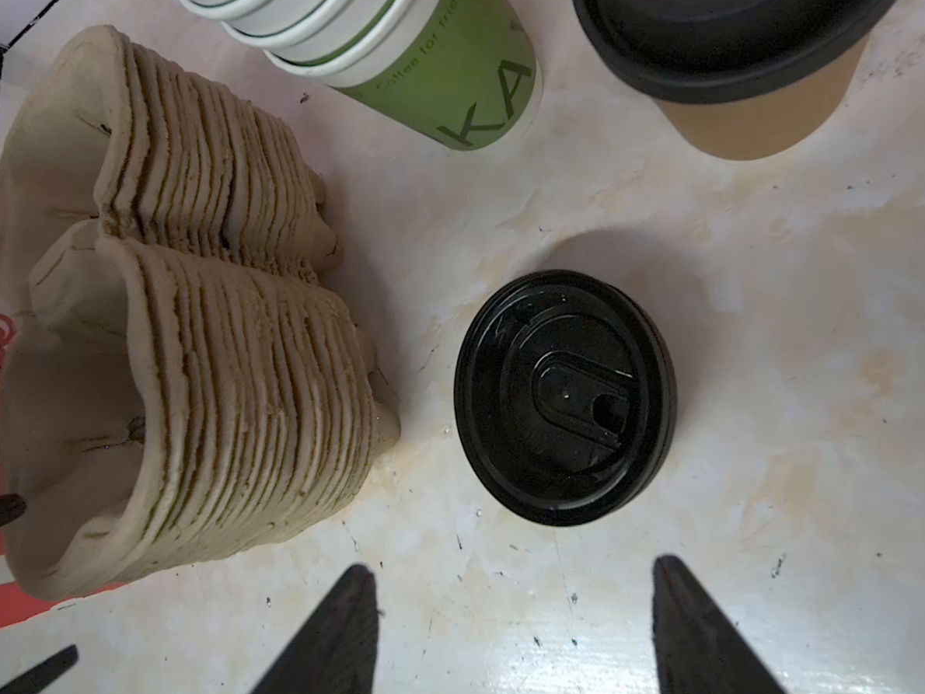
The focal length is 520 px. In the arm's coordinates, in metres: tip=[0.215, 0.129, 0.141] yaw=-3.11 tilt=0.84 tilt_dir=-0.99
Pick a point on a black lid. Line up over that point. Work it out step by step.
Black lid: at (566, 398)
Spot straight below the gripper: (684, 502)
Error right in the picture ≈ -0.042 m
Error up in the picture ≈ 0.037 m
Picture right, in the arm's axes = (cos(yaw), sin(yaw)) = (cos(-3.11), sin(-3.11)) = (-1.000, -0.032)
Picture up, in the arm's axes = (-sin(yaw), cos(yaw)) = (0.032, -1.000)
Move = error right × picture right + error up × picture up = -0.042 × (-1.000, -0.032) + 0.037 × (0.032, -1.000) = (0.043, -0.036) m
Goal = tip + move = (0.215, 0.129) + (0.043, -0.036) = (0.258, 0.093) m
Length of the move = √(0.043² + (-0.036)²) = 0.056 m
Lined up already (within 0.02 m)? 0.056 ≥ 0.02, so no
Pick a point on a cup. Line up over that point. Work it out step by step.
Cup: at (441, 64)
Spot straight below the gripper: (684, 502)
Error right in the picture ≈ -0.061 m
Error up in the picture ≈ 0.151 m
Picture right, in the arm's axes = (cos(yaw), sin(yaw)) = (cos(-3.11), sin(-3.11)) = (-1.000, -0.032)
Picture up, in the arm's axes = (-sin(yaw), cos(yaw)) = (0.032, -1.000)
Move = error right × picture right + error up × picture up = -0.061 × (-1.000, -0.032) + 0.151 × (0.032, -1.000) = (0.066, -0.149) m
Goal = tip + move = (0.215, 0.129) + (0.066, -0.149) = (0.281, -0.020) m
Length of the move = √(0.066² + (-0.149)²) = 0.163 m
Lined up already (within 0.02 m)? 0.163 ≥ 0.02, so no
